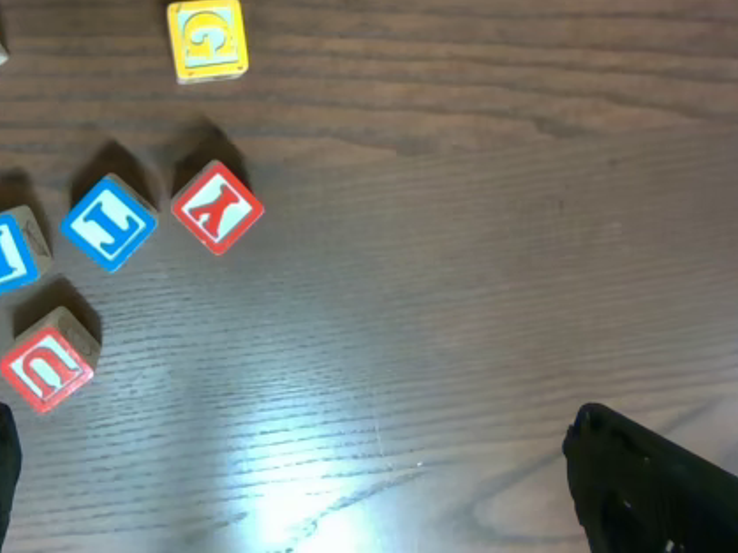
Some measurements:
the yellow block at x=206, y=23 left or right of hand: left
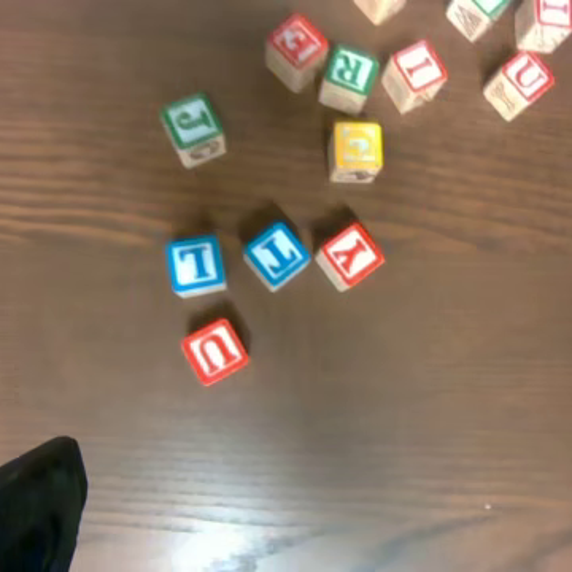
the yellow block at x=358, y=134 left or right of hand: right
